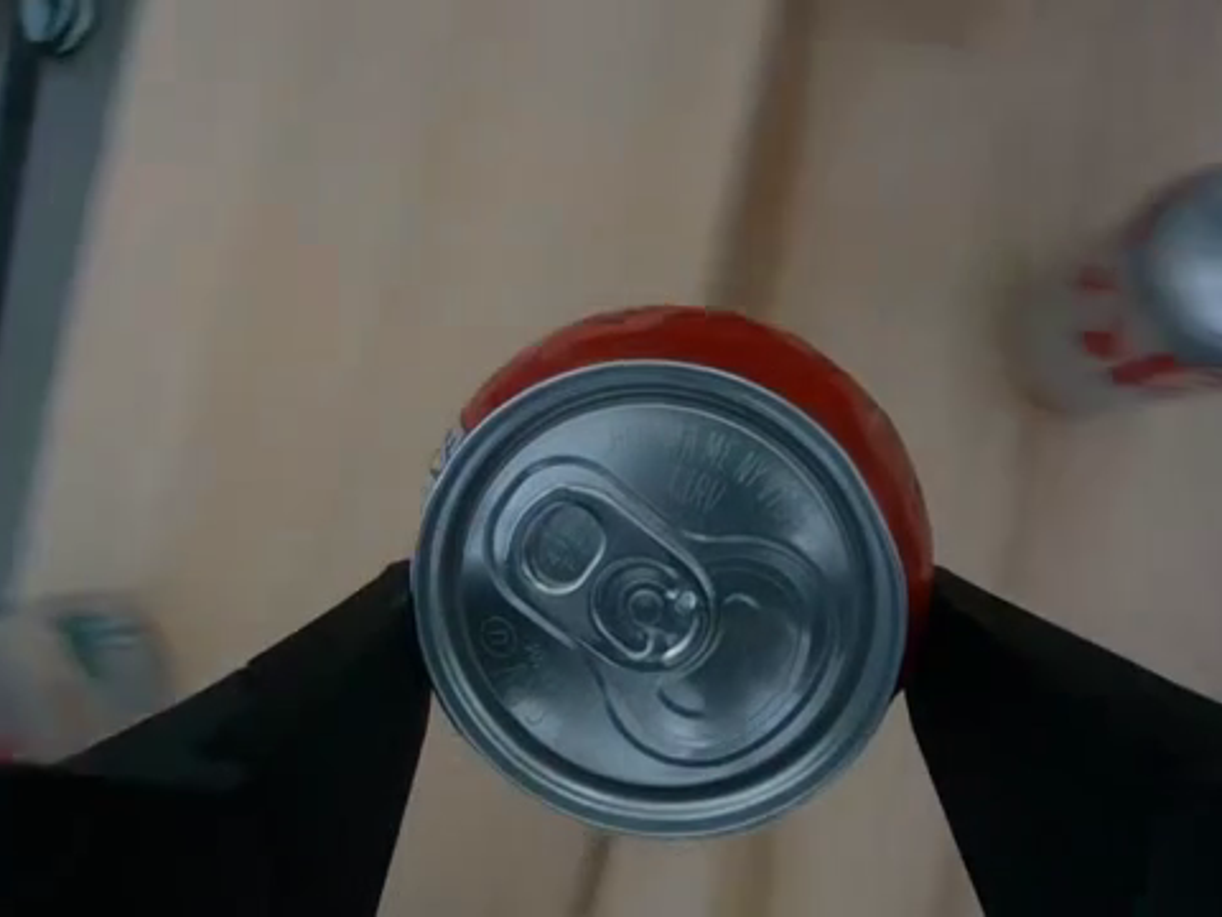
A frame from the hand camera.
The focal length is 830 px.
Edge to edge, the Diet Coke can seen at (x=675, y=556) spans 0.054m.
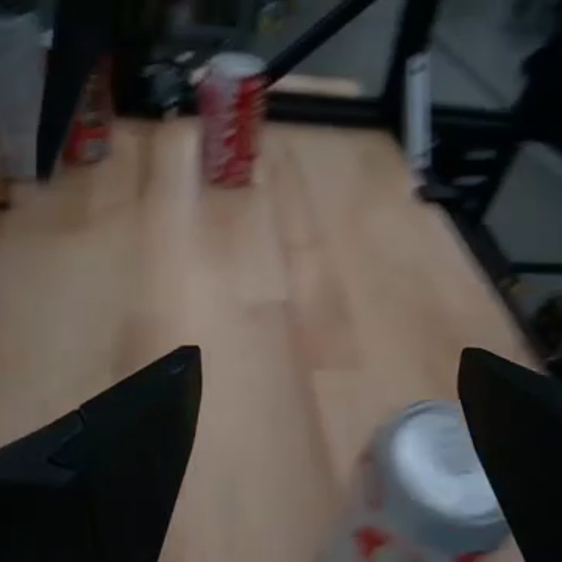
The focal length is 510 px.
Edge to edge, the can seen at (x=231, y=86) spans 0.061m.
